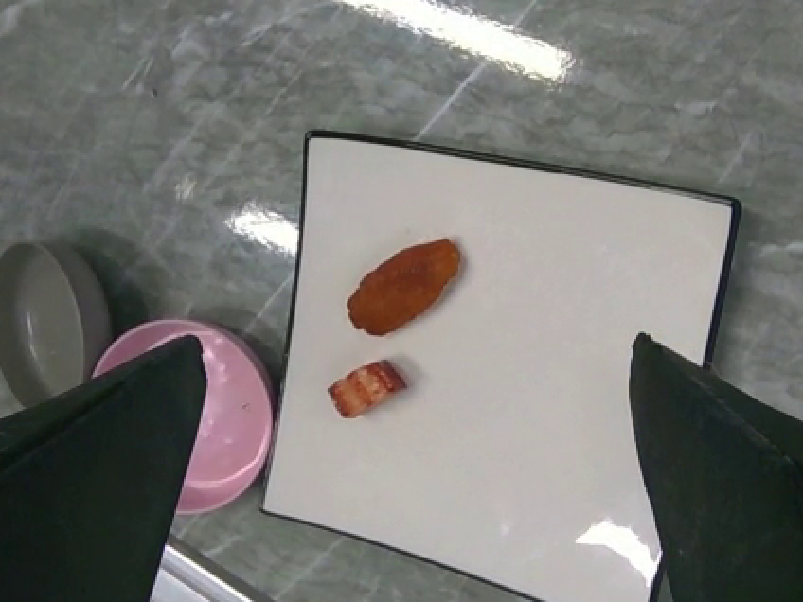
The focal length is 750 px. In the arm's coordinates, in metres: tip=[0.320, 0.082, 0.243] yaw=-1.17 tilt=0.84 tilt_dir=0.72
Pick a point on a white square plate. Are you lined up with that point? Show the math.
White square plate: at (497, 470)
Spot straight below the gripper: (584, 262)
Error right in the image ≈ -0.042 m
Error up in the image ≈ -0.108 m
Image right, in the arm's axes = (cos(yaw), sin(yaw)) = (cos(-1.17), sin(-1.17)) = (0.390, -0.921)
Image up, in the arm's axes = (-sin(yaw), cos(yaw)) = (0.921, 0.390)
Move = error right × image right + error up × image up = -0.042 × (0.390, -0.921) + (-0.108) × (0.921, 0.390) = (-0.116, -0.003) m
Goal = tip + move = (0.320, 0.082) + (-0.116, -0.003) = (0.204, 0.079) m
Length of the move = √((-0.116)² + (-0.003)²) = 0.116 m
Lined up (within 0.02 m)? 0.116 ≥ 0.02, so no
